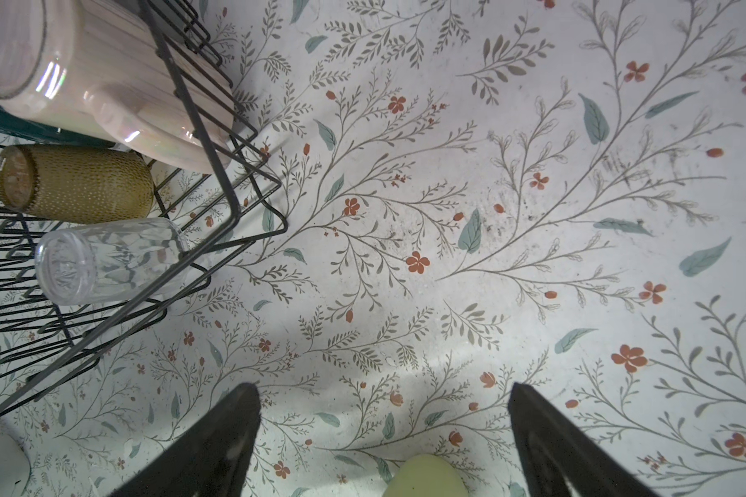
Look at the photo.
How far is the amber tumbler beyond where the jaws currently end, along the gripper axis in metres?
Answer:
0.170 m
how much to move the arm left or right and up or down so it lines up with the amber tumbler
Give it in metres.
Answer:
Left 0.260 m; up 0.023 m
